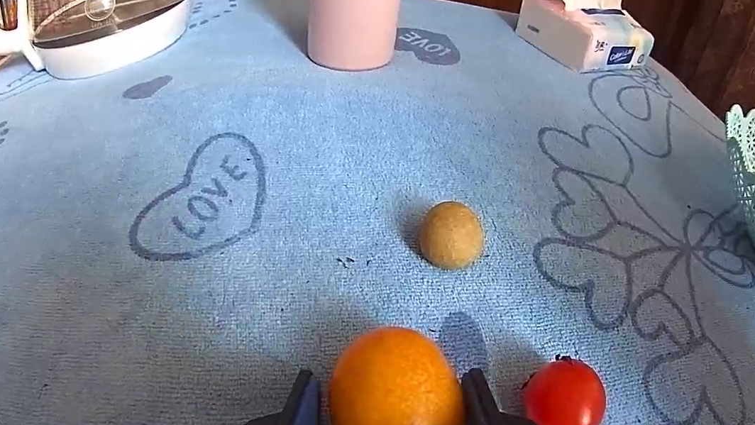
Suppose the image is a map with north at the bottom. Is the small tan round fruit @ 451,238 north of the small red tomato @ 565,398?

No

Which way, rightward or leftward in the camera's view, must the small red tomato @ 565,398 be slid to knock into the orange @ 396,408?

Leftward

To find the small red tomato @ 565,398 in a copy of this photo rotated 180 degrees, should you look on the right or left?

Left

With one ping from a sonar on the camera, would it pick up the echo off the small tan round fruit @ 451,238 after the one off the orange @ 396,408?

Yes

